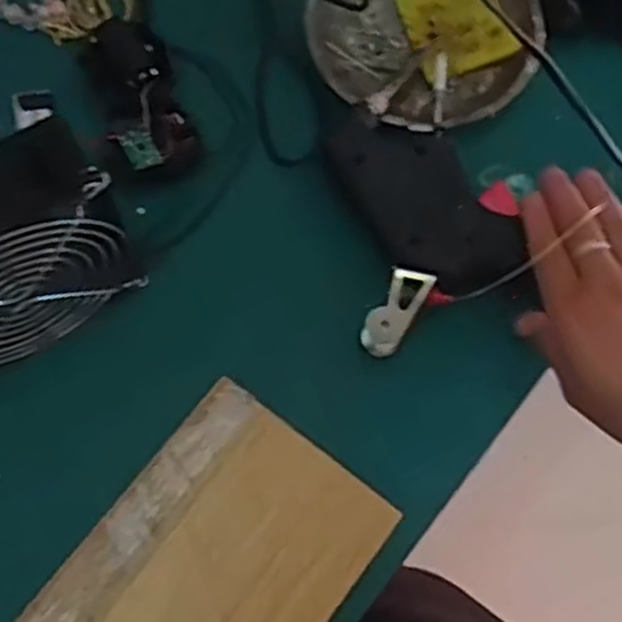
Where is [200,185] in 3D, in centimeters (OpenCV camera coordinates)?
(-6.5, -7.4, 48.7)

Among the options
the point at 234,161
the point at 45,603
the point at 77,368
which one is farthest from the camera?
the point at 234,161

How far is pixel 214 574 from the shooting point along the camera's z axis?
16.00 inches

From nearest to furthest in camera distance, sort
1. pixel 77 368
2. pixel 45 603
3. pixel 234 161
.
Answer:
pixel 45 603 → pixel 77 368 → pixel 234 161

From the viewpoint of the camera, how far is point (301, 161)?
0.492 meters

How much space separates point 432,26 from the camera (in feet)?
1.729

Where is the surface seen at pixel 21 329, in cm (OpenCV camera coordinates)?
(-14.5, 0.9, 41.0)

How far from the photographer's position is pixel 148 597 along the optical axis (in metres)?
0.402

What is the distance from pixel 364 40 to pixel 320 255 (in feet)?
0.520

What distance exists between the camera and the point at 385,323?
44.1 centimetres

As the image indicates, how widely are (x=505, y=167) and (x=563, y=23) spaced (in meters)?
0.097

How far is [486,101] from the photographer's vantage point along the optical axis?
1.658 feet

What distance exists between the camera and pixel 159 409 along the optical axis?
44.7cm

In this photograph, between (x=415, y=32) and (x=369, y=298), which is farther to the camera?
(x=415, y=32)

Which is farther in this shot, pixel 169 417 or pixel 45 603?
pixel 169 417

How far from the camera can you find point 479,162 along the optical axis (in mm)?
522

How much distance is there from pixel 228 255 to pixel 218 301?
2.7cm

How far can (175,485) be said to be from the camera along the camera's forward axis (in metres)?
0.420

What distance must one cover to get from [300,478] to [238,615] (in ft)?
0.240

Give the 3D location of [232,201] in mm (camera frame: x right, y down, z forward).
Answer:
(-46, -64, 481)

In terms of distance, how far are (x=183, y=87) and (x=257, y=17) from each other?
6.5 cm

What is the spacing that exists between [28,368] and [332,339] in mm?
165
